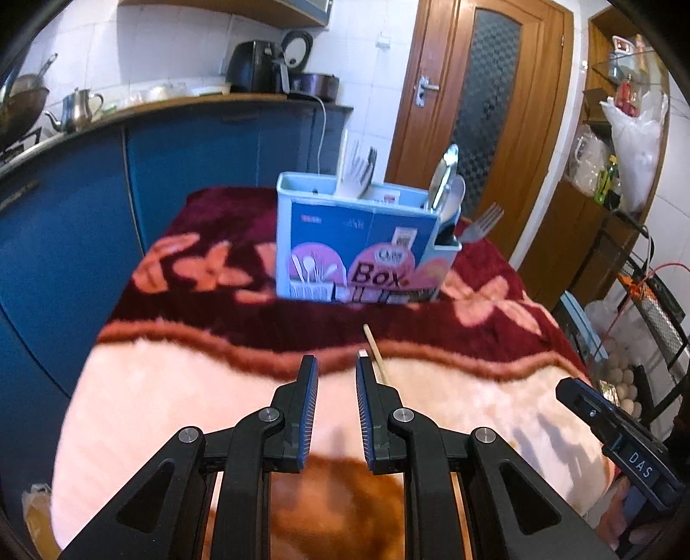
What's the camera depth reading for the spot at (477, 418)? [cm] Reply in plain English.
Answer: Seen from the camera, the spot at (477, 418) lies at a depth of 18.4 cm.
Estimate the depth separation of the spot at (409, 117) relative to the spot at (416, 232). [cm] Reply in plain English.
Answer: From the viewpoint, the spot at (409, 117) is farther than the spot at (416, 232) by approximately 91.0 cm.
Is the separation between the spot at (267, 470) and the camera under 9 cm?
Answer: yes
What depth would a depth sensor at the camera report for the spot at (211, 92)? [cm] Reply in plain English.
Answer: The range from the camera to the spot at (211, 92) is 65.6 cm.
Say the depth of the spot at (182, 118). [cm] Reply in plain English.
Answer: The spot at (182, 118) has a depth from the camera of 43.5 cm.
